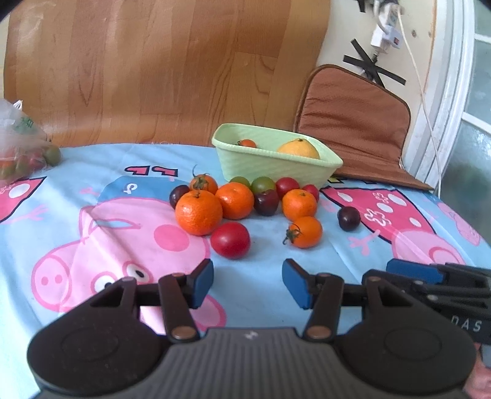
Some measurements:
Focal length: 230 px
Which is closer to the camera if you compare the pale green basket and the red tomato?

red tomato

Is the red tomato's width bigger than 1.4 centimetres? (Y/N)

Y

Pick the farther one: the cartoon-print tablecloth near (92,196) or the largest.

cartoon-print tablecloth

